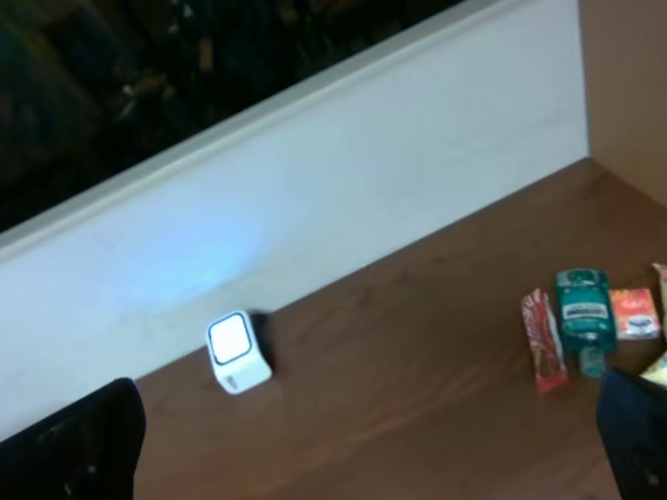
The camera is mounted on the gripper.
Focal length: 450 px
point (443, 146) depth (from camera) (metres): 0.81
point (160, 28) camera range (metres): 1.25
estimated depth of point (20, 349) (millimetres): 849
